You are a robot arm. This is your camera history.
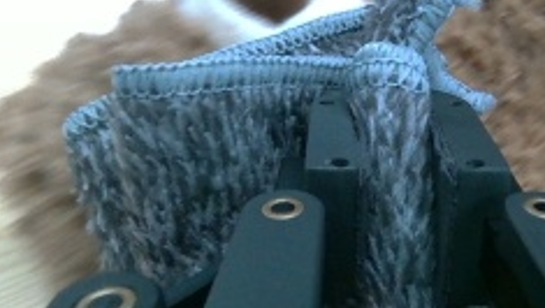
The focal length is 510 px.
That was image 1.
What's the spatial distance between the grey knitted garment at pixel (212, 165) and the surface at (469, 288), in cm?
6.3

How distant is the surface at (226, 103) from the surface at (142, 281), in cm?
5.5

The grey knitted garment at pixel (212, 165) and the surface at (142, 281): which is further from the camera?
grey knitted garment at pixel (212, 165)

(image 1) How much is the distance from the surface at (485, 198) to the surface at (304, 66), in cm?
5.6

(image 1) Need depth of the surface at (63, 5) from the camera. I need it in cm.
30.0

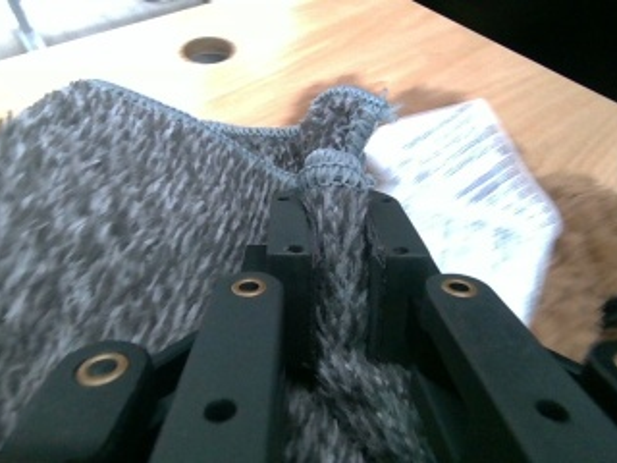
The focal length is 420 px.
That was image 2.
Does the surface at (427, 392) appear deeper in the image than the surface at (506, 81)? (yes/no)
no

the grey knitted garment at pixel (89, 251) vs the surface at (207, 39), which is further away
surface at (207, 39)

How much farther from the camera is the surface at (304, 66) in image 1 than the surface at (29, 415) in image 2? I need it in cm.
6.7

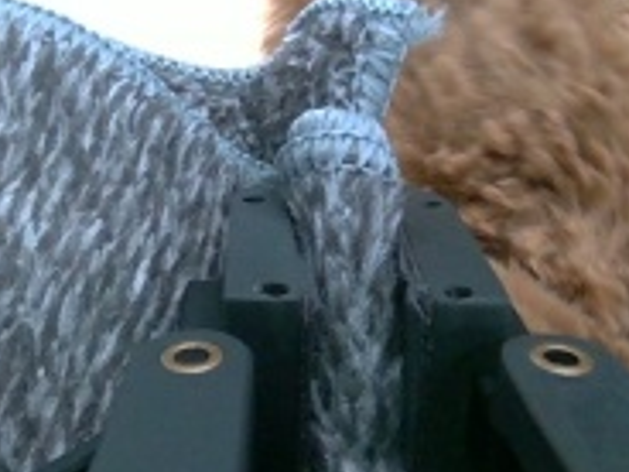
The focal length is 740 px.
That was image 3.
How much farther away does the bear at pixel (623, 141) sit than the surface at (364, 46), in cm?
3.1

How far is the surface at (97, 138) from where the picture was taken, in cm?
12.9

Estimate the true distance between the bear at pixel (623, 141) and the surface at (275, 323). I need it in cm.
10.4

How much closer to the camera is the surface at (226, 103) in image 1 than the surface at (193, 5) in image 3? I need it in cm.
24.9

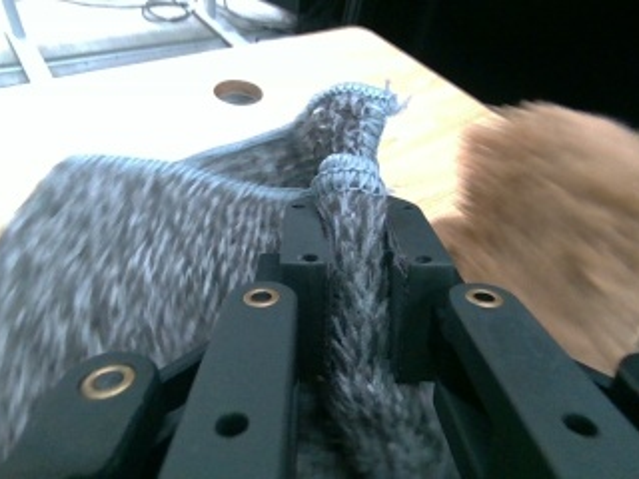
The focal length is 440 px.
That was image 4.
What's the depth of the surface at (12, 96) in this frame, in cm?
37.3

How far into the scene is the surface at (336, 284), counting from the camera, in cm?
9.1

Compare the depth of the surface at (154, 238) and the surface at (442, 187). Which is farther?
surface at (442, 187)

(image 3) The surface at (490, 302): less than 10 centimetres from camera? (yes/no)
yes

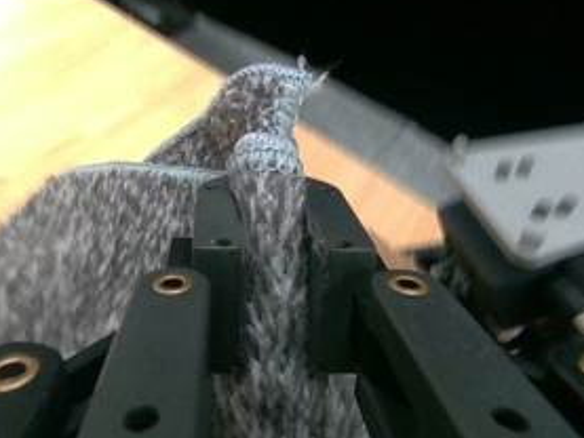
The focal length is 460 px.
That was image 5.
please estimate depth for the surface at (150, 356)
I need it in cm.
5.9

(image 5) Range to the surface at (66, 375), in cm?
6.1

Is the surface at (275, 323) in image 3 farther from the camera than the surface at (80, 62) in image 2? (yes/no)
no

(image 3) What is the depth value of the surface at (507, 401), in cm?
7.2

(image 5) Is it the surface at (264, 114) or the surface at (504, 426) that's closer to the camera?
surface at (504, 426)

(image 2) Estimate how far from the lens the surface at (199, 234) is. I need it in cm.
13.0

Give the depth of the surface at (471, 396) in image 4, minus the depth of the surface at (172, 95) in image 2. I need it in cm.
-27.4

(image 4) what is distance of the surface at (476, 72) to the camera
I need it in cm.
128.6

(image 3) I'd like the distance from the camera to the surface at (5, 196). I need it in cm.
11.7

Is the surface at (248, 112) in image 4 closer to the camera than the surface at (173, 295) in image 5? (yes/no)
no

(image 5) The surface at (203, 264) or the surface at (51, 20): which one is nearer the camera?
surface at (203, 264)

